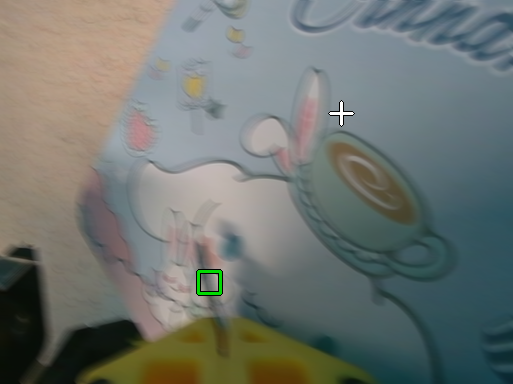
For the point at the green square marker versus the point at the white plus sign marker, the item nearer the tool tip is the point at the green square marker.
